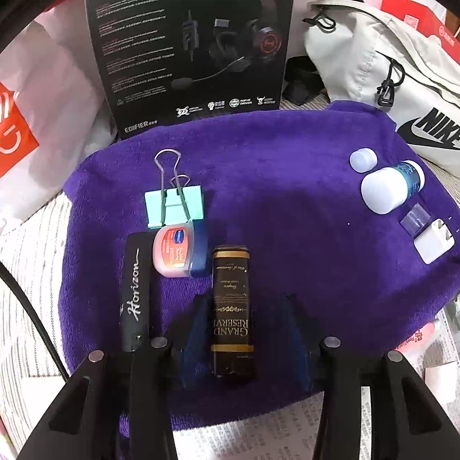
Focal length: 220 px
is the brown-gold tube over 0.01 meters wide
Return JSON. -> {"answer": true}
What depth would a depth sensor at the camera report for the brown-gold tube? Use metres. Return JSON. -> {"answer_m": 0.107}
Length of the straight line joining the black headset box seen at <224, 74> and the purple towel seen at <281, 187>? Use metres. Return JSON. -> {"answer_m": 0.152}
